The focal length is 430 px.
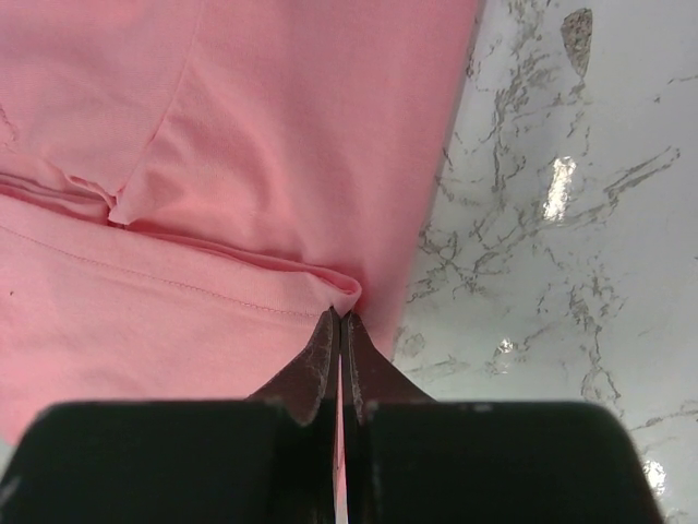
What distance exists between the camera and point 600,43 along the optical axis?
0.11 metres

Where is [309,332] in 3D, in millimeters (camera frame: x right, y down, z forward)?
(-14, 25, 157)

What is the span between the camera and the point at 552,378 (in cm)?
14.6

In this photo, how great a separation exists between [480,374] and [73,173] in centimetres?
16.9

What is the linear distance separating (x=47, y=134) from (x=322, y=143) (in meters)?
0.10

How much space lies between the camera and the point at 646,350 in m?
0.13

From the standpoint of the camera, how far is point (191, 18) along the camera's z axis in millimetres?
127

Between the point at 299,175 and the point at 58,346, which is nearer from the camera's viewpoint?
the point at 299,175

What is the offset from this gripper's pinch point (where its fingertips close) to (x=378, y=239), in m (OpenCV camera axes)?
(0.012, -0.028, -0.009)

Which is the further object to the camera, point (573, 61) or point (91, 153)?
point (91, 153)

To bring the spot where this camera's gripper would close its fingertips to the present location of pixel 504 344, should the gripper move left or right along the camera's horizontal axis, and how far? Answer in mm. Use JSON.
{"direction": "right", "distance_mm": 56}

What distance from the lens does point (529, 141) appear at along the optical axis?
119mm

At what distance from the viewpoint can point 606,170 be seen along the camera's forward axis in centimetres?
11.6

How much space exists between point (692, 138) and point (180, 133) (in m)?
0.15

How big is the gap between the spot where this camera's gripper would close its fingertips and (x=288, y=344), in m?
0.03

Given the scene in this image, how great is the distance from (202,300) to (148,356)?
49mm

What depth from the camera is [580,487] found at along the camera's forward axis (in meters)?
0.03

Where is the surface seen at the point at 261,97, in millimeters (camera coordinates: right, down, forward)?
(-26, -50, 129)

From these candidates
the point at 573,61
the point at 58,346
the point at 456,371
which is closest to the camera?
the point at 573,61

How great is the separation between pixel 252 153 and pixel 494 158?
0.07 meters

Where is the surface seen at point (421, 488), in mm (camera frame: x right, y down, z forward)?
(5, 16, 30)

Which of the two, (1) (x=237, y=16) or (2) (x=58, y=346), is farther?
(2) (x=58, y=346)

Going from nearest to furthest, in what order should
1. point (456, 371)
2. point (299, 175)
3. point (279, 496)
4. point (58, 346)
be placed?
point (279, 496) < point (299, 175) < point (456, 371) < point (58, 346)

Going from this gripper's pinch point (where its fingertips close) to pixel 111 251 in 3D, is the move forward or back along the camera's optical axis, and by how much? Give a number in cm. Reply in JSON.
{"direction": "forward", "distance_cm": 2.5}

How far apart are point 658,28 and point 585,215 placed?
0.05m

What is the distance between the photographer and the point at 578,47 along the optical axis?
10.7 centimetres

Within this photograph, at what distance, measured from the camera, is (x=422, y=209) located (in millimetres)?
136
